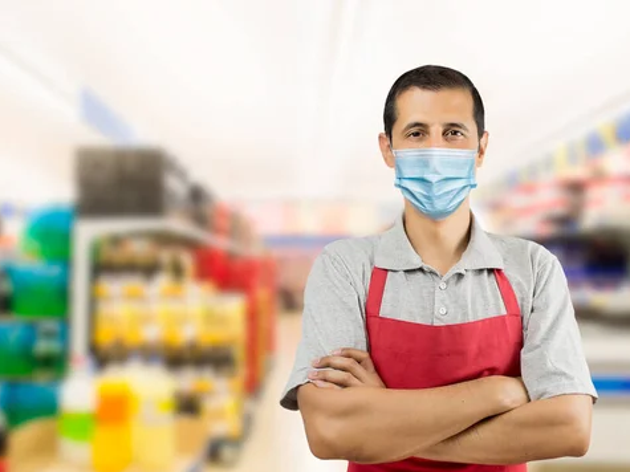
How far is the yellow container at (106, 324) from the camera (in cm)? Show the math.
Edges: (109, 300), (108, 348)
True size ≈ 20.2 cm
Apparent size = sqrt((109 - 108)^2 + (348 - 300)^2) = 48 px
Focal length ≈ 650 px
Depth = focal length * true size / apparent size = 650 * 20.2 / 48 = 273.5 cm
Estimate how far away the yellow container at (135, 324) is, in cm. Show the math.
Edges: (137, 299), (133, 348)
True size ≈ 22.0 cm
Apparent size = sqrt((137 - 133)^2 + (348 - 299)^2) = 49 px
Depth = focal length * true size / apparent size = 650 * 22.0 / 49 = 291.8 cm
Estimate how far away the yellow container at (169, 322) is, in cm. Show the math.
Edges: (171, 297), (171, 348)
True size ≈ 24.6 cm
Apparent size = 348 - 297 = 51 px
Depth = focal length * true size / apparent size = 650 * 24.6 / 51 = 313.5 cm
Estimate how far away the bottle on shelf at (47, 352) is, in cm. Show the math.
Edges: (51, 319), (48, 377)
True size ≈ 21.4 cm
Apparent size = sqrt((51 - 48)^2 + (377 - 319)^2) = 58 px
Depth = focal length * true size / apparent size = 650 * 21.4 / 58 = 239.8 cm
